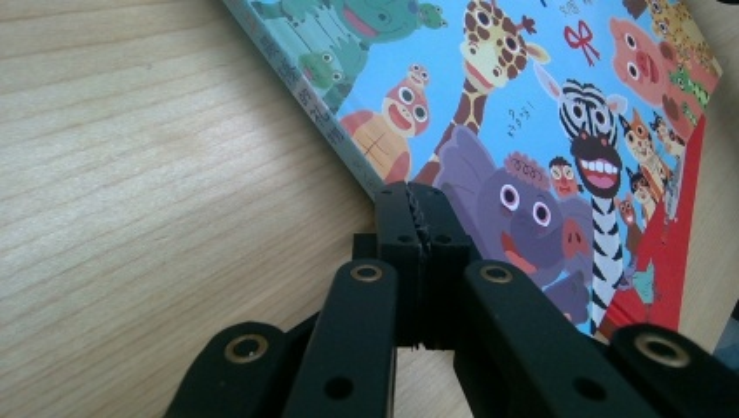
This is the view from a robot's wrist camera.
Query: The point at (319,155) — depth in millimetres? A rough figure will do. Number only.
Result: 113
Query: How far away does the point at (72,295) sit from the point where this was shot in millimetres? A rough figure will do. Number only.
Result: 81
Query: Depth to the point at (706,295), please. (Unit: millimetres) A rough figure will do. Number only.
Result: 207
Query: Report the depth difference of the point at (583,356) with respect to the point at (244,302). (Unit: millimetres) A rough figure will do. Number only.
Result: -46
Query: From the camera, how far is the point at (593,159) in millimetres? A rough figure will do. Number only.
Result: 177
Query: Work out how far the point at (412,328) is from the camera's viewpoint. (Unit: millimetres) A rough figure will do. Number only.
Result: 80
